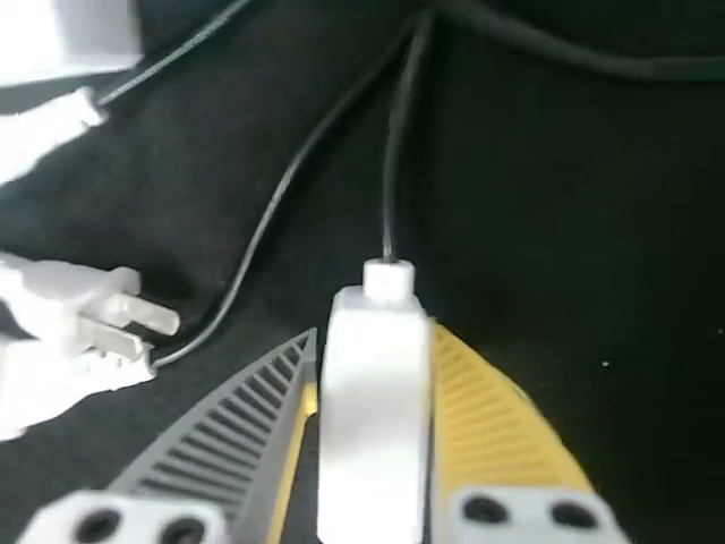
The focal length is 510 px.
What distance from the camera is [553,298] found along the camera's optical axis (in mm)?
119

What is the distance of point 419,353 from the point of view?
0.347ft

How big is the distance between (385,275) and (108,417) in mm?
91

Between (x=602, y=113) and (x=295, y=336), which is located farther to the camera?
(x=295, y=336)

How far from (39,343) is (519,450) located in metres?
0.11

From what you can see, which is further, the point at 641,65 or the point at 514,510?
the point at 641,65

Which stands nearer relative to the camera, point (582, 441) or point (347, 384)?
point (347, 384)

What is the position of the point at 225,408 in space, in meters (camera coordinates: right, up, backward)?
(-0.024, -0.027, -0.098)

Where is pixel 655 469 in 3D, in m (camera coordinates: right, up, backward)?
(0.076, -0.051, -0.129)

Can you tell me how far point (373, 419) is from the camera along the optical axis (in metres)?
0.11

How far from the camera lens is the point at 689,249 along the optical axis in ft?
0.37

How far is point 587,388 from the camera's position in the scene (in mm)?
125

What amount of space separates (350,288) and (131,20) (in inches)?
2.85

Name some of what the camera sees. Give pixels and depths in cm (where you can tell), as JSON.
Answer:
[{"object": "thin black cable", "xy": [391, 170]}, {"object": "white boxy connector", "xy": [374, 443], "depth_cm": 10.7}, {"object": "white two-prong plug", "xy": [84, 322], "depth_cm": 11.5}]

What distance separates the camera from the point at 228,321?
0.426 feet

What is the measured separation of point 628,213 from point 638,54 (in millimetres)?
32

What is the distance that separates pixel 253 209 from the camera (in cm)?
12.0

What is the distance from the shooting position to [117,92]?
0.376ft
